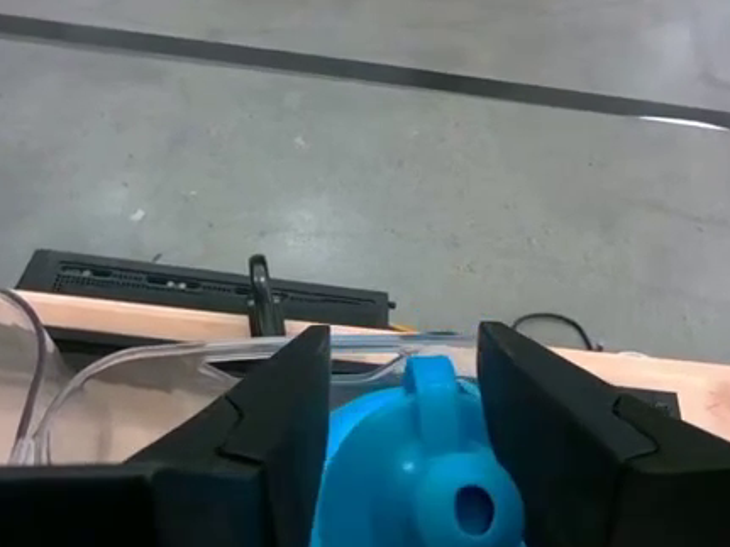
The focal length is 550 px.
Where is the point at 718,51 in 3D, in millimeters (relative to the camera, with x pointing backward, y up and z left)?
(-1811, 743, -1187)

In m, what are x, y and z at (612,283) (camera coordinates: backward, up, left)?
(-1.367, -0.025, -0.614)

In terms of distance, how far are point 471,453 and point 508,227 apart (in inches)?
53.50

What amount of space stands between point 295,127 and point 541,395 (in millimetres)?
1469

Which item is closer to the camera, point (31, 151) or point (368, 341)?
point (368, 341)

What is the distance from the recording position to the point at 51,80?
57.31 inches

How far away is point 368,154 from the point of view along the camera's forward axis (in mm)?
1458

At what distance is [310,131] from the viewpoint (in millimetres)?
1475

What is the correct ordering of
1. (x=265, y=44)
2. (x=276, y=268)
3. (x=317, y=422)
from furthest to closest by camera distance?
(x=265, y=44) > (x=276, y=268) > (x=317, y=422)

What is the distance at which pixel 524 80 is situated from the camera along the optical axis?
165.0cm

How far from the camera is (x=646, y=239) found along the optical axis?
143.6cm

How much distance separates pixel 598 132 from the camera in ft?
5.204

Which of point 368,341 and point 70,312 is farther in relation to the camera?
point 70,312

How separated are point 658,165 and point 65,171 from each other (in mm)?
1589

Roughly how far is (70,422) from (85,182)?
4.003 feet

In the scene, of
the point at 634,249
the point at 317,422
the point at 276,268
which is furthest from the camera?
the point at 634,249

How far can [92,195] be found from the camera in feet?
4.317

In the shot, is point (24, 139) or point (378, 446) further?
point (24, 139)

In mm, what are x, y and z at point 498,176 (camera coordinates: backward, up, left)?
(-1475, 260, -359)

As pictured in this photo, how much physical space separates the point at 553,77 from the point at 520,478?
179.4 centimetres

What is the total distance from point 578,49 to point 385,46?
629 mm

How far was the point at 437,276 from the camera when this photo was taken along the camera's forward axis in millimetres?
1320

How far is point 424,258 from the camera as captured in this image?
134.1cm
